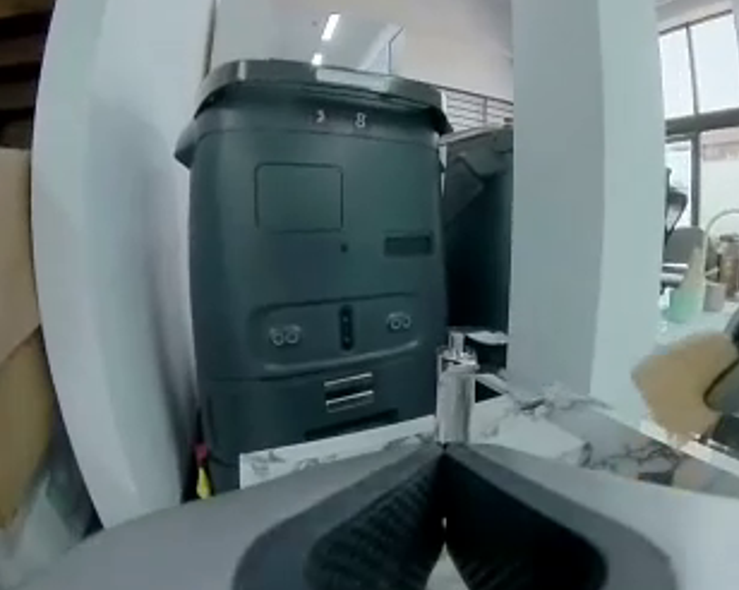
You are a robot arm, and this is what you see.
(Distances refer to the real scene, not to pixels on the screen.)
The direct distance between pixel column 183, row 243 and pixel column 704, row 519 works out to 52 inches.
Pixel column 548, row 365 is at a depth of 25 inches.
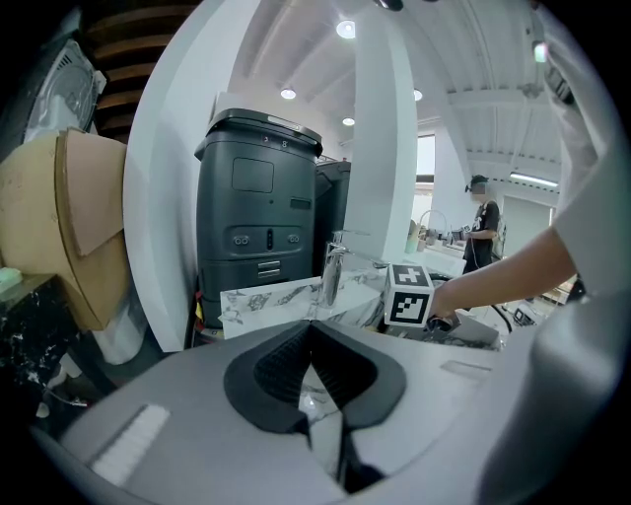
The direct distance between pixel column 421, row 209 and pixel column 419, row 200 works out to 14 inches.
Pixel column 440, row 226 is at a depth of 158 inches.
